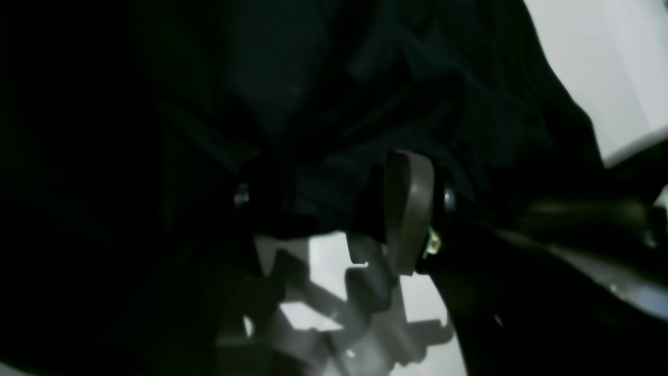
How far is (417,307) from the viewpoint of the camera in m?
0.137

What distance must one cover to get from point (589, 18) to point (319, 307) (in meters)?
0.284

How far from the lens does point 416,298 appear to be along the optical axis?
0.137 metres

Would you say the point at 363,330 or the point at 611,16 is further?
the point at 611,16

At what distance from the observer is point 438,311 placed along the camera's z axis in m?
0.140

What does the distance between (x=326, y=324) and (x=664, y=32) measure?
14.43 inches

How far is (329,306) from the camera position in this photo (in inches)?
4.96

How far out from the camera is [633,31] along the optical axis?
0.736 feet

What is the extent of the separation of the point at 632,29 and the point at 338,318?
319mm

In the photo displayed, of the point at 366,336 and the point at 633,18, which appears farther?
the point at 633,18

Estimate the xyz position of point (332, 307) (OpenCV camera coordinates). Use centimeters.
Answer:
(-0.3, 5.2, 12.6)

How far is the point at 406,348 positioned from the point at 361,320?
2.7cm

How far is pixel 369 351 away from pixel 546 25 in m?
0.239

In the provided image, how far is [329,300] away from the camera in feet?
0.415

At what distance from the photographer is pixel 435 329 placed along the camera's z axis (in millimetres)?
138

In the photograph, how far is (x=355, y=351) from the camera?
0.415 ft

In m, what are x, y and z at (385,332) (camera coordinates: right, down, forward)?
(0.021, 0.065, 0.131)

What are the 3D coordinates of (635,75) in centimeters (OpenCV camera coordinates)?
(23.1, -9.0, 21.6)

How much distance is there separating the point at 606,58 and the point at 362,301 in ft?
0.835

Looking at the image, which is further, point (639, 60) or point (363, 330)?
point (639, 60)

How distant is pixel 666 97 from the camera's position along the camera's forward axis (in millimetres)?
223
